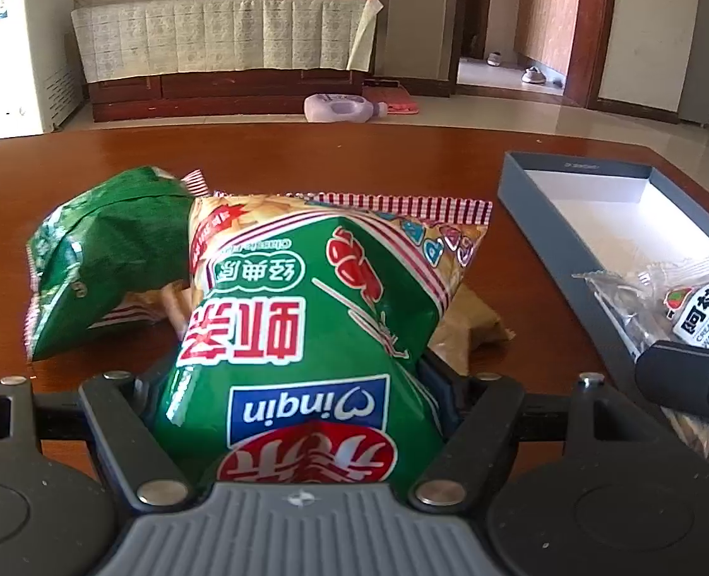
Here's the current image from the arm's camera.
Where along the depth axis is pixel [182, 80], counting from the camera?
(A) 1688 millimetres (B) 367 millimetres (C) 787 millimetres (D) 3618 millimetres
(A) 1688 millimetres

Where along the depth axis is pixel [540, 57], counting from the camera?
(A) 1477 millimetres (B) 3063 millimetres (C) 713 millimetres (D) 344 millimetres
(B) 3063 millimetres

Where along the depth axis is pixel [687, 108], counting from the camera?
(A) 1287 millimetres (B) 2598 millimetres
(B) 2598 millimetres

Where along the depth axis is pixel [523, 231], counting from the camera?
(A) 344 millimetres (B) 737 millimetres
(A) 344 millimetres

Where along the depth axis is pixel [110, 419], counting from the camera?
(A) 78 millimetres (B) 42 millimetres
(A) 78 millimetres

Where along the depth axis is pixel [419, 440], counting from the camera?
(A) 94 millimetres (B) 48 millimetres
(A) 94 millimetres

